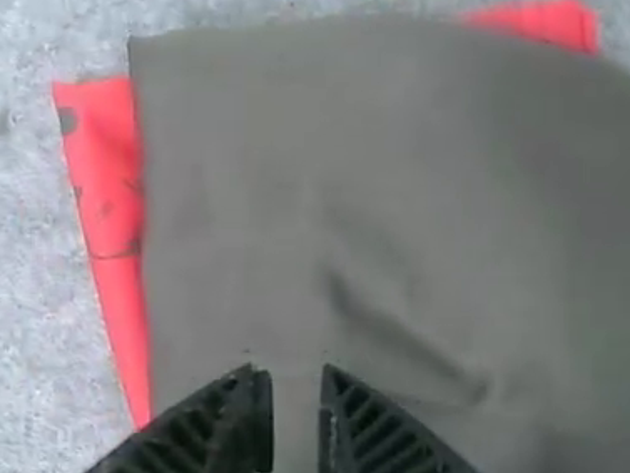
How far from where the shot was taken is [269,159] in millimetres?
234

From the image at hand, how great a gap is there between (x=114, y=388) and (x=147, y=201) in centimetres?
6.8

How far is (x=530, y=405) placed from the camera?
0.749 ft

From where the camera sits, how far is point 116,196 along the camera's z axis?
239mm

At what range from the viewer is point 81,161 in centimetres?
23.9

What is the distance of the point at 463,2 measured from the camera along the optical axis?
25.3 centimetres

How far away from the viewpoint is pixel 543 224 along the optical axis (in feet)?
0.760

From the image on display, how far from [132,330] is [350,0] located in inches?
5.02

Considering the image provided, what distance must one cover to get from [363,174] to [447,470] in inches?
5.51

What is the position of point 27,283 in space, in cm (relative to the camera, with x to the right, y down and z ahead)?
(-9.7, 1.6, 25.6)

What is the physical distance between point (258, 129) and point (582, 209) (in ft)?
0.337

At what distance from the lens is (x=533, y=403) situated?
229 mm

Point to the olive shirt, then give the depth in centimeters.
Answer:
(462, 268), 23.1 centimeters

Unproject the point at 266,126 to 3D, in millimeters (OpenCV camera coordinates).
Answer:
(-15, -34, 235)

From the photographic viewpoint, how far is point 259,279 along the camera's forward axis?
0.762 ft
